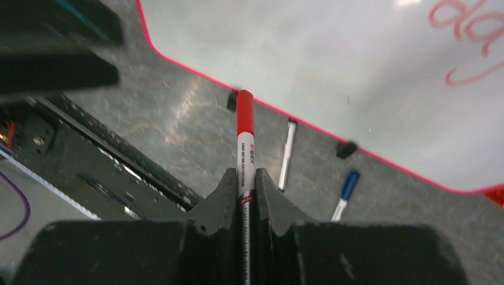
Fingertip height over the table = 0.20 m
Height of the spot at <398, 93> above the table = 0.10 m
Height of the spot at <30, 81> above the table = 0.24 m
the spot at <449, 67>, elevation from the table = 0.13 m
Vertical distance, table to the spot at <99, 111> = 0.00 m
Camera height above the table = 0.34 m
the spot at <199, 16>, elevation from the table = 0.08 m
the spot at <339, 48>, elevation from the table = 0.11 m
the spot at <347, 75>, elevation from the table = 0.09 m
